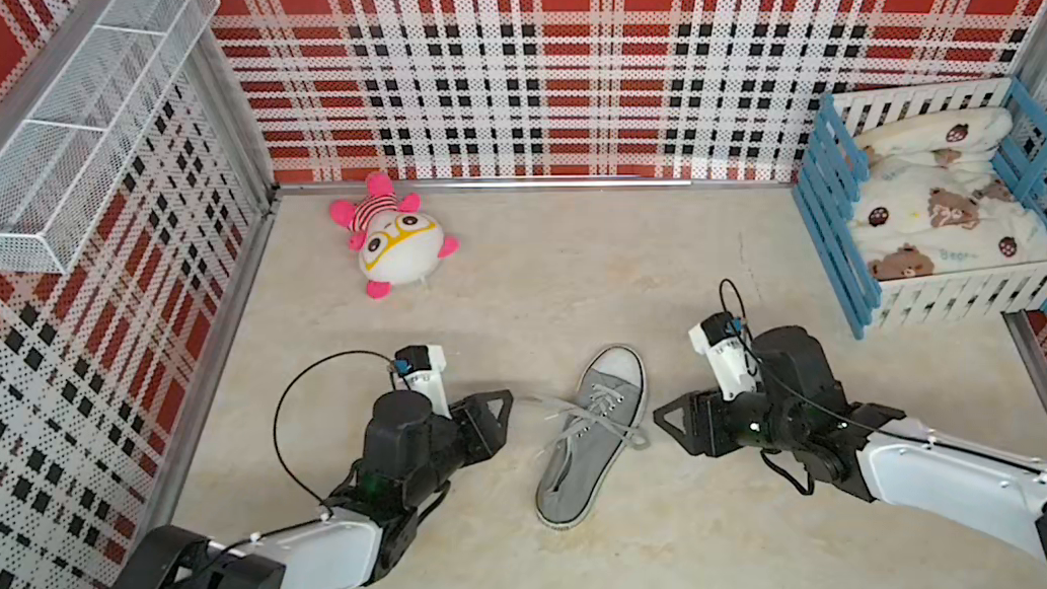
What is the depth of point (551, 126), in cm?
121.8
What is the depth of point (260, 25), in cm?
105.8
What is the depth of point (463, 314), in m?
1.084
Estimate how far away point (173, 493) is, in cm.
92.3
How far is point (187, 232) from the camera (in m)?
1.058
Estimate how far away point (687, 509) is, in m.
0.898
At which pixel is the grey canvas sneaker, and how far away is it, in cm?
(612, 392), 94.4 cm
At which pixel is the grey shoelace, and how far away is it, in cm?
(601, 403), 92.9 cm
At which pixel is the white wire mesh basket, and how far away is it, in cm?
(20, 217), 68.9 cm
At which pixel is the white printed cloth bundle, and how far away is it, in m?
(930, 198), 1.064 m
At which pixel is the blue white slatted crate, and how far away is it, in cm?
(905, 304), 102.1 cm
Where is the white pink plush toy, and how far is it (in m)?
(394, 240), 1.060 m
